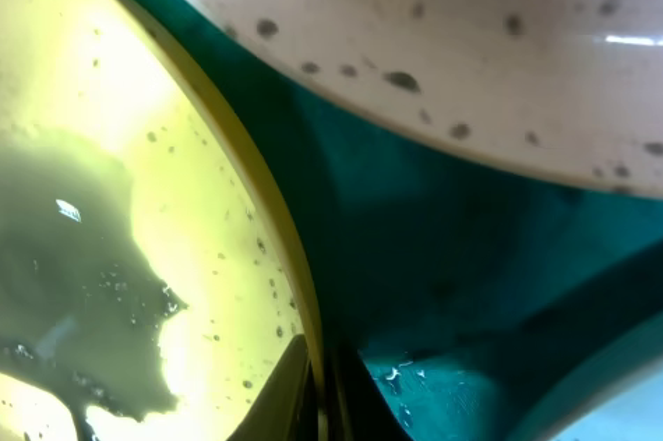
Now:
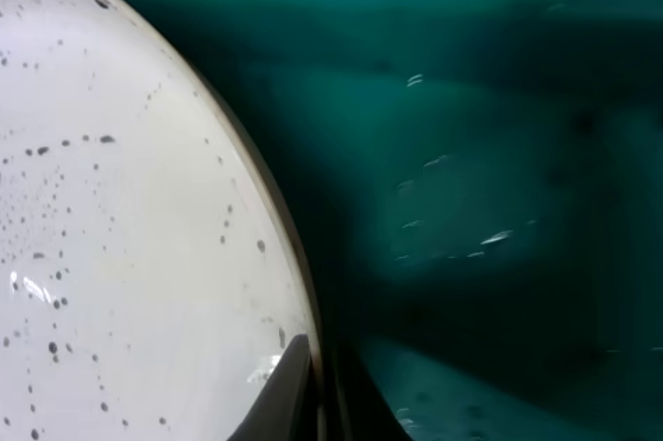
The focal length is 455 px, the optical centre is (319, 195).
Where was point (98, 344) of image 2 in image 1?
out of view
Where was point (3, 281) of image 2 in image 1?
out of view
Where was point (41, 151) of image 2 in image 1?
out of view
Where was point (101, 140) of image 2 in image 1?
out of view
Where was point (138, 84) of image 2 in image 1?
out of view
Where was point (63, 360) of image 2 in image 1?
out of view
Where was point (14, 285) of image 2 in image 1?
out of view
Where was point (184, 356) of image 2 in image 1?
out of view
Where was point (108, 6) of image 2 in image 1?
out of view
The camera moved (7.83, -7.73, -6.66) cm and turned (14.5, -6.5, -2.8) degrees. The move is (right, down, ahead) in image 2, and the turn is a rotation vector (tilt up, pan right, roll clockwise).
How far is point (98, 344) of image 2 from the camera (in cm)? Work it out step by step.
In image 1: out of view, so can't triangulate
Depth by eye ≈ 12.1 cm
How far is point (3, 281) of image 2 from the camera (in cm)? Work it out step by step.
In image 1: out of view, so can't triangulate
Depth by eye ≈ 13.1 cm
